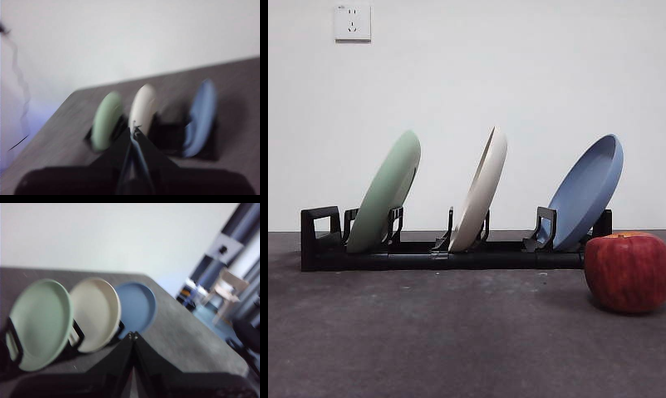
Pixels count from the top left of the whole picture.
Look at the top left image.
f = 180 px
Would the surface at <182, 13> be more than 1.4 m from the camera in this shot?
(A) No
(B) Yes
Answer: A
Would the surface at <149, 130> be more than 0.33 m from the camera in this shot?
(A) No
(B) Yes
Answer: B
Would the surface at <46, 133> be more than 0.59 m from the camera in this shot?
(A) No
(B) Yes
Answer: B
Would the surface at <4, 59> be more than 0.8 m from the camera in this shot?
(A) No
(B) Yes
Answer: B
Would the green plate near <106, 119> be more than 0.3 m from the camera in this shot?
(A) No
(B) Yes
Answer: B
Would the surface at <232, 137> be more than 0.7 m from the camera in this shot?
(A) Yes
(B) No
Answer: B
